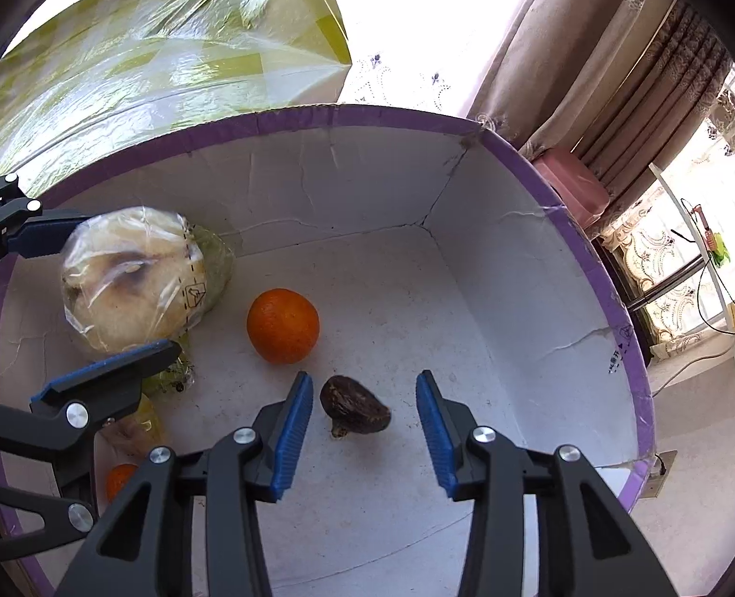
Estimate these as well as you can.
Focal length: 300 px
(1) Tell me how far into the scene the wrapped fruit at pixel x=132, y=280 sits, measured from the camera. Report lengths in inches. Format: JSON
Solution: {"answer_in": 3.1}
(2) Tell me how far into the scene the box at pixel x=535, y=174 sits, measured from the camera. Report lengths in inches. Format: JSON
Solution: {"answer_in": 5.9}
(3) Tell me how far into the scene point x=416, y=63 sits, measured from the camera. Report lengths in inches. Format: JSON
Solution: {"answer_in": 27.8}
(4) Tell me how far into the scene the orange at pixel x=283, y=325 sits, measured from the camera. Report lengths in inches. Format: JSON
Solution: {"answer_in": 6.3}
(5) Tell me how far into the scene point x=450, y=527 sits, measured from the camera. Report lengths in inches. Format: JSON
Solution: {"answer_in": 6.1}
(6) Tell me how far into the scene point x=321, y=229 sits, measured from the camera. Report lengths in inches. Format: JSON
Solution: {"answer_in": 8.8}
